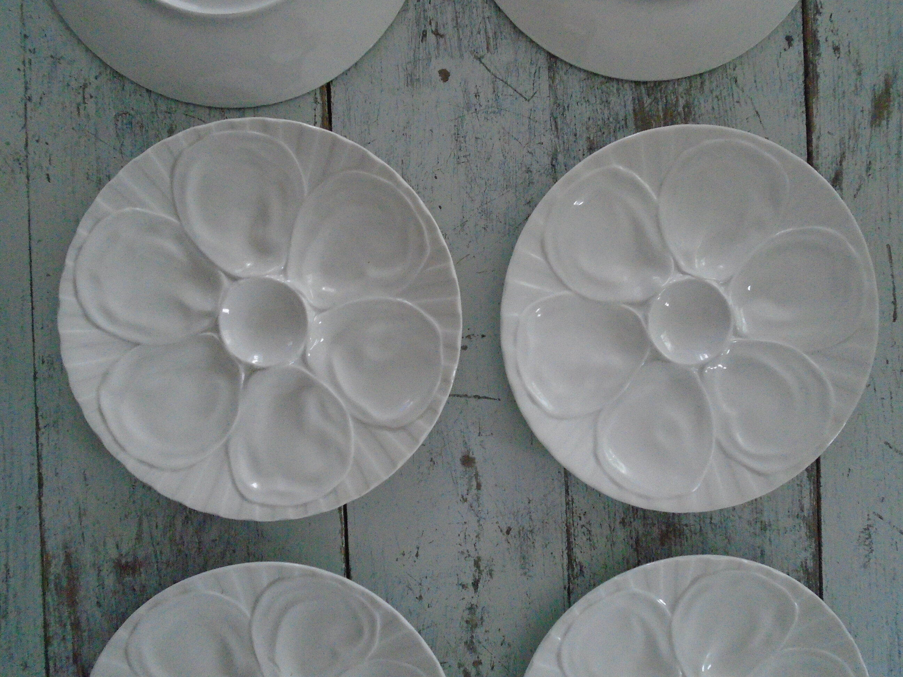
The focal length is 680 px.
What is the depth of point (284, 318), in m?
0.413
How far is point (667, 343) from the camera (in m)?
0.428
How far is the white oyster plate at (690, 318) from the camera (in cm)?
44.1
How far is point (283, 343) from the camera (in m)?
0.413
